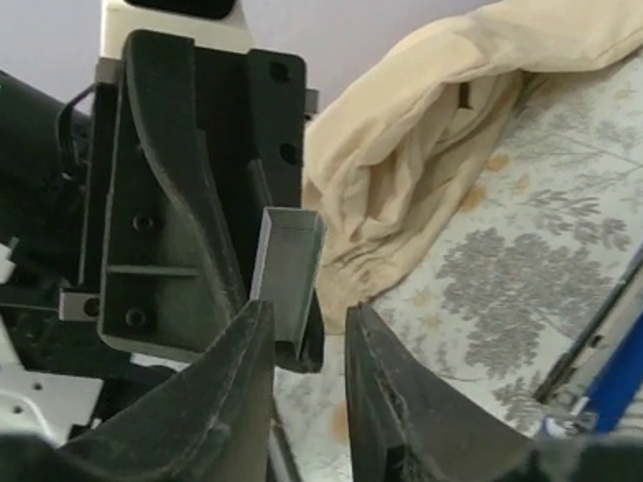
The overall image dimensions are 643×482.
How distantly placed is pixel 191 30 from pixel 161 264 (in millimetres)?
88

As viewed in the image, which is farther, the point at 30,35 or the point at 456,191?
the point at 30,35

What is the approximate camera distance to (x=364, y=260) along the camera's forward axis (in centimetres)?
58.7

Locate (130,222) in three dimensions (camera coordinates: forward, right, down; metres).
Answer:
(0.222, -0.060, -0.006)

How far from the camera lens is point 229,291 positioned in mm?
172

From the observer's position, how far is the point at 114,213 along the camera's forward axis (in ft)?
0.725

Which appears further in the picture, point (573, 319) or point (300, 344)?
point (573, 319)

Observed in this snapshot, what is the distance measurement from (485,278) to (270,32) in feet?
1.103

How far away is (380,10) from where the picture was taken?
71.2cm

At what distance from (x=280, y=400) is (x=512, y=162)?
0.896ft

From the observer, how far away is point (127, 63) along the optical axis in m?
0.219

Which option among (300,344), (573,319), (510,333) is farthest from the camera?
(510,333)

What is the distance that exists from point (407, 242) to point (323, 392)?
0.138 metres

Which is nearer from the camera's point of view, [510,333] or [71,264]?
[71,264]

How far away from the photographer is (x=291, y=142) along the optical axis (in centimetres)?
23.0

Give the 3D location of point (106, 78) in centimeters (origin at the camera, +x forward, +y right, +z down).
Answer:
(23.5, -7.2, -5.4)

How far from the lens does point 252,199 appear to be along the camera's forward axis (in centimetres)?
21.3

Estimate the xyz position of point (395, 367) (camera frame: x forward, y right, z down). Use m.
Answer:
(0.103, 0.011, 0.018)

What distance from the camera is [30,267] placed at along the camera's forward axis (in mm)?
333

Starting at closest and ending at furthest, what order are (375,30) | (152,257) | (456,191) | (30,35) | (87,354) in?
(152,257) → (87,354) → (456,191) → (30,35) → (375,30)

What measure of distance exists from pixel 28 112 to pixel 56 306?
3.83 inches

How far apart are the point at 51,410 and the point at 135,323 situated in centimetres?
25.5

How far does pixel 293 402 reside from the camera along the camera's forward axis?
58.2cm
